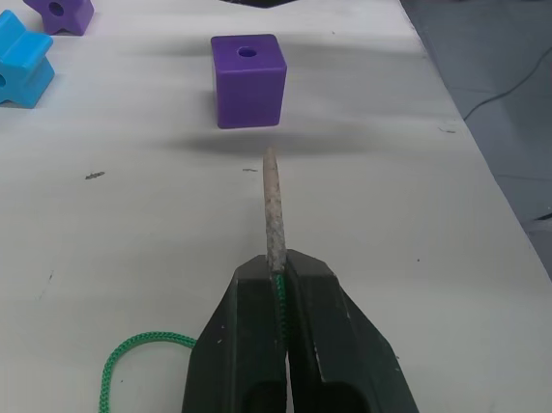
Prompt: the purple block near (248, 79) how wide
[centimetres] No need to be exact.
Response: 3 centimetres.

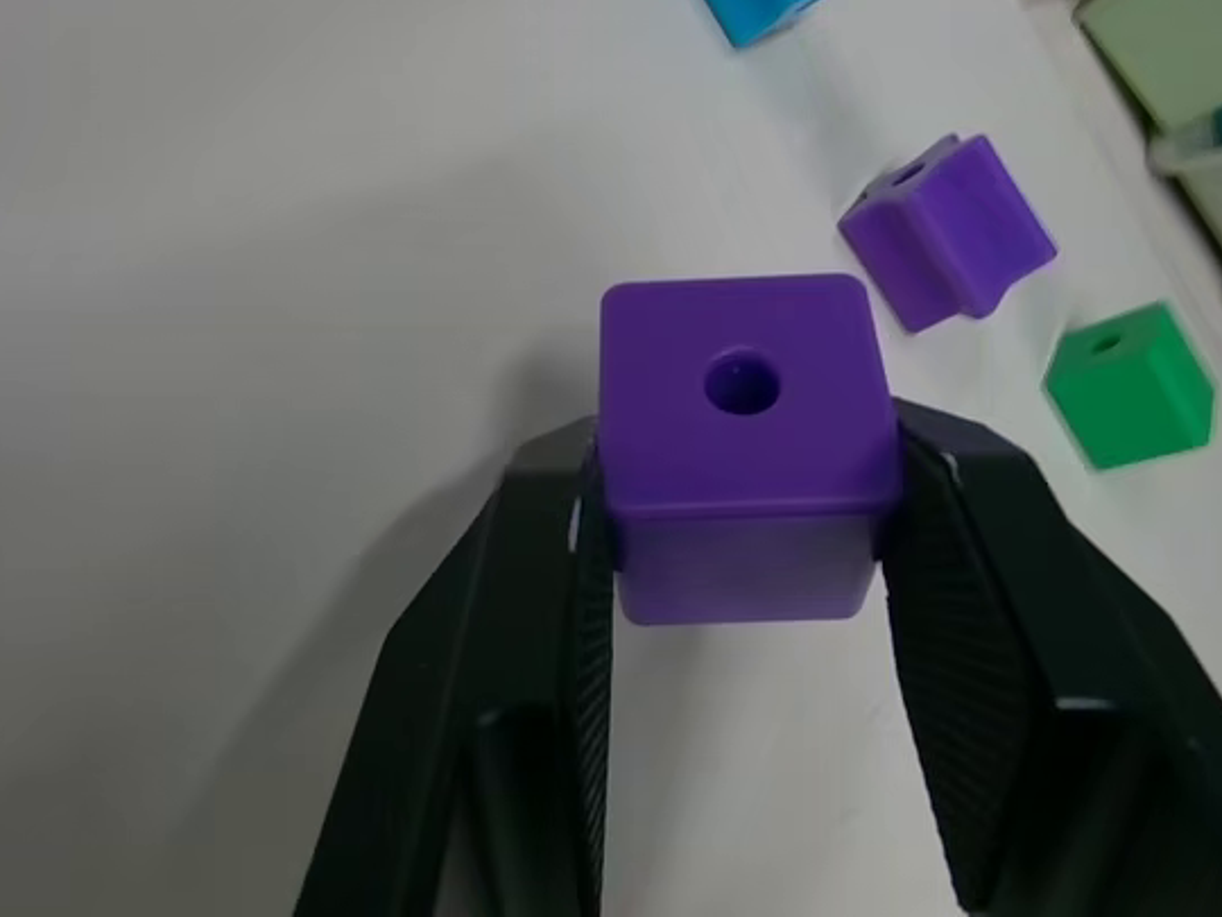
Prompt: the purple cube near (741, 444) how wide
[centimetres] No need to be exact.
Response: 3 centimetres.

